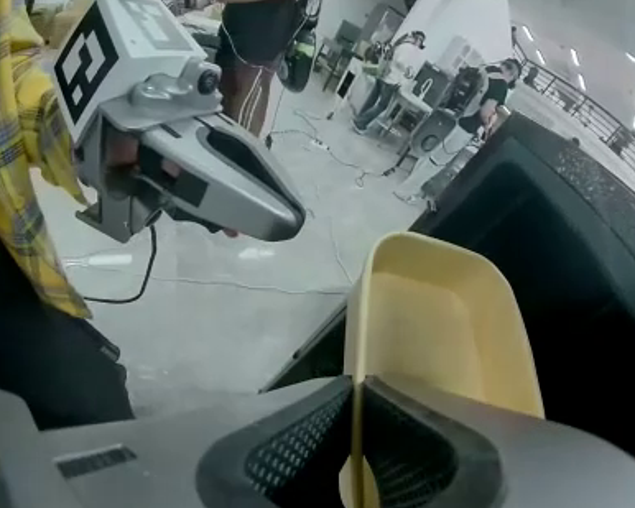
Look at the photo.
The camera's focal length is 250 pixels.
Which object, the container located at x=443, y=324 or the spot at pixel x=334, y=344, has more distance to the camera?
=> The spot at pixel x=334, y=344
What is the distance between the camera and the spot at pixel x=389, y=129, in m?
=> About 3.46 m
What is the depth value of the spot at pixel x=296, y=395, in m?
=> About 0.09 m
Kindly provide the distance between the spot at pixel x=334, y=344 and the spot at pixel x=296, y=395. Use m.
=> About 0.30 m
